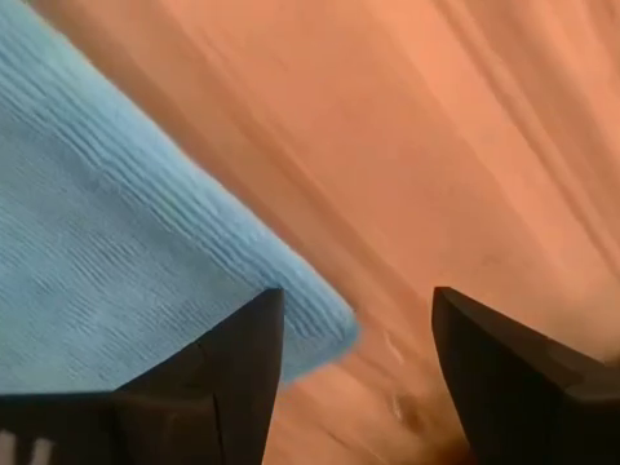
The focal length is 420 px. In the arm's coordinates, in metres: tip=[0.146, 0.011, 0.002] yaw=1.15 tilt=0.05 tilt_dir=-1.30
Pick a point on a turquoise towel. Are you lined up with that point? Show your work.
Turquoise towel: pixel (87, 252)
Where the gripper would land: (357, 273)
Offset right in the picture ≈ -0.079 m
Offset up in the picture ≈ 0.007 m
Picture right, in the arm's axes = (cos(yaw), sin(yaw)) = (cos(1.15), sin(1.15)) = (0.408, 0.913)
Picture up, in the arm's axes = (-sin(yaw), cos(yaw)) = (-0.913, 0.408)
Move = offset right * picture right + offset up * picture up = -0.079 * (0.408, 0.913) + 0.007 * (-0.913, 0.408) = (-0.039, -0.069) m
New position = tip + move = (0.146, 0.011) + (-0.039, -0.069) = (0.107, -0.058) m
Distance to move = sqrt((-0.039)^2 + (-0.069)^2) = 0.079 m
Lined up (within 0.02 m)? 0.079 >= 0.02, so no
